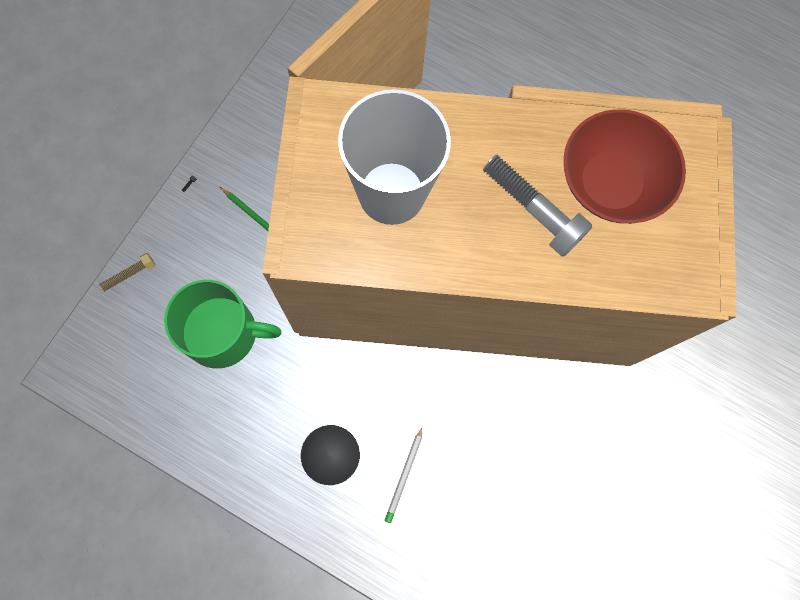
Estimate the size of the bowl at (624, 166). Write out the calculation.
Physical size ≈ 10.4 cm
Edges: (564, 166), (685, 166)
Apparent size = 685 - 564 = 121 px
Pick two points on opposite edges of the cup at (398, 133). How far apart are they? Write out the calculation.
Physical size ≈ 9.9 cm
Edges: (360, 203), (419, 95)
Apparent size = √((419 - 360)² + (203 - 95)²) = 123 px
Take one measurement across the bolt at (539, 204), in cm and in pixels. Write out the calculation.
Physical size ≈ 10.7 cm
Edges: (492, 157), (578, 242)
Apparent size = √((578 - 492)² + (242 - 157)²) = 121 px
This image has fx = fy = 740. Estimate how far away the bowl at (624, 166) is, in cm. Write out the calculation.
Depth = focal length · physical size / apparent size = 740 · 10.4 / 121 = 63.6 cm
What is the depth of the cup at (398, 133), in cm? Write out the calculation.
Depth = focal length · physical size / apparent size = 740 · 9.9 / 123 = 59.6 cm
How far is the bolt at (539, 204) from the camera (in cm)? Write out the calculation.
Depth = focal length · physical size / apparent size = 740 · 10.7 / 121 = 65.4 cm
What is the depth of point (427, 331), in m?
0.80
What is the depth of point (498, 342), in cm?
82.8
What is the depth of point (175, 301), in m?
0.83
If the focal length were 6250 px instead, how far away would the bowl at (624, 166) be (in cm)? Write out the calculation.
Depth = focal length · physical size / apparent size = 6250 · 10.4 / 121 = 537.2 cm
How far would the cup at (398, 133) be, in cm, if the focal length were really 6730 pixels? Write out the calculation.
Depth = focal length · physical size / apparent size = 6730 · 9.9 / 123 = 541.7 cm
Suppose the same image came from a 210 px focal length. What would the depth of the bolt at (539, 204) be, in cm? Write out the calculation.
Depth = focal length · physical size / apparent size = 210 · 10.7 / 121 = 18.6 cm
